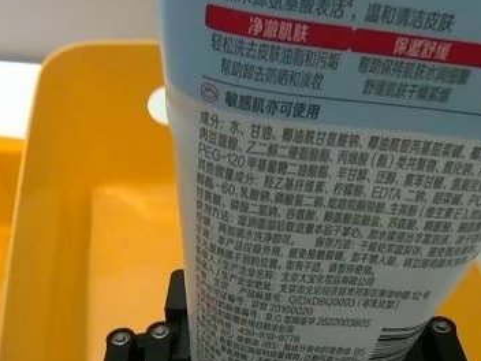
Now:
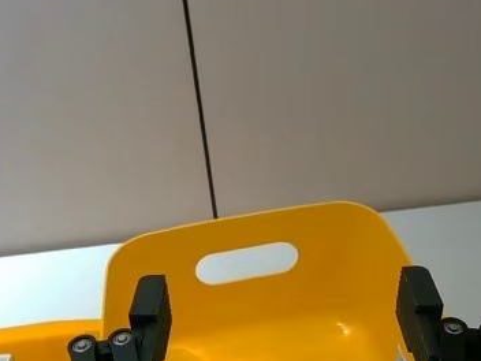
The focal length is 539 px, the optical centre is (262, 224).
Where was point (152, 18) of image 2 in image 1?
out of view
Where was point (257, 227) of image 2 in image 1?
hidden
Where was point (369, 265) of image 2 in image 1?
hidden
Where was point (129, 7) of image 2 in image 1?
out of view
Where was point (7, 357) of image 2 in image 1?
out of view
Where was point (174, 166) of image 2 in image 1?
out of view
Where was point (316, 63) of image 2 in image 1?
out of view
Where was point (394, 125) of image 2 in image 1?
out of view
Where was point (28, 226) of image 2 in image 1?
out of view
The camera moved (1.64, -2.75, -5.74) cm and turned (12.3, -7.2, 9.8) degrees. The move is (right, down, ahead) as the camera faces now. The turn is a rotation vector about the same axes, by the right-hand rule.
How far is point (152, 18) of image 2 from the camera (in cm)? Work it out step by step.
Match in image 1: out of view, so can't triangulate
Estimated depth ≈ 38.6 cm
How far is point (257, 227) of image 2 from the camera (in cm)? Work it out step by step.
Match in image 1: hidden, so can't triangulate
Estimated depth ≈ 39.4 cm
